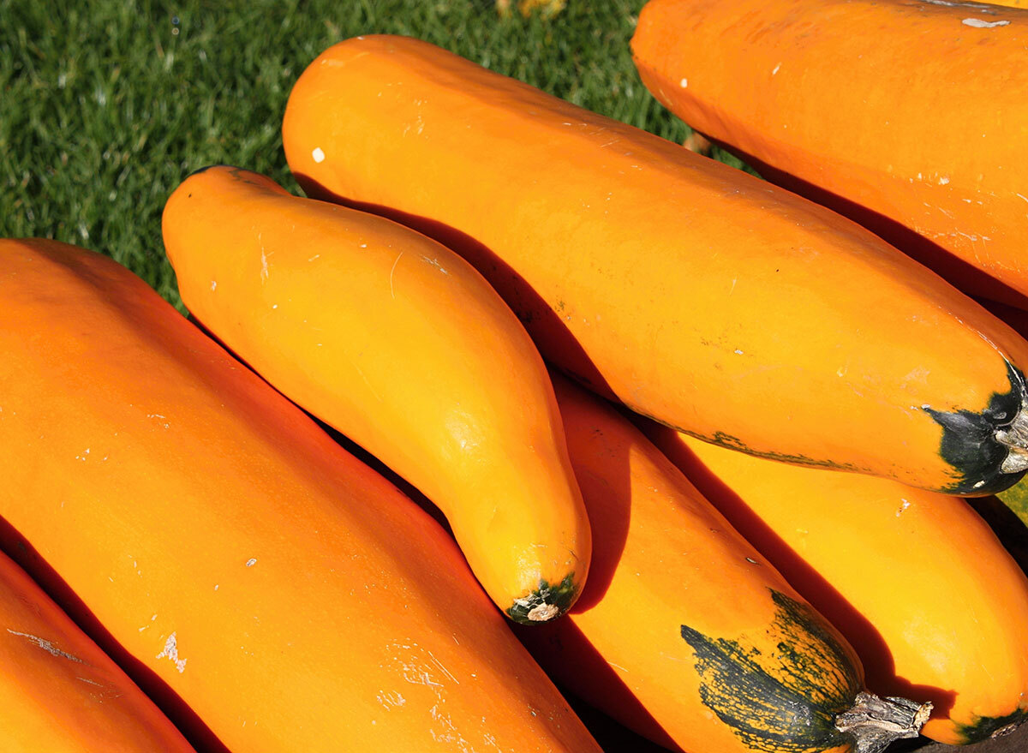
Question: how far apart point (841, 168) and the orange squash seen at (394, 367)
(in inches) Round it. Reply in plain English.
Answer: The distance is about 10 inches.

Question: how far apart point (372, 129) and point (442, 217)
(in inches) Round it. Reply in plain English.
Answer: The distance is about 3 inches.

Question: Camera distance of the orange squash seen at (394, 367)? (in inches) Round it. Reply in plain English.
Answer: It's roughly 25 inches from the lens.

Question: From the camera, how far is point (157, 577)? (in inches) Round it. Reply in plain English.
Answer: About 24 inches.

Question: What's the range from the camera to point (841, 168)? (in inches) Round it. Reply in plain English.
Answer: Around 29 inches.

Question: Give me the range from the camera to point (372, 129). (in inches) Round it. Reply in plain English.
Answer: It's about 31 inches away.

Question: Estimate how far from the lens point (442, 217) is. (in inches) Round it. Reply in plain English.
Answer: 29 inches, roughly.

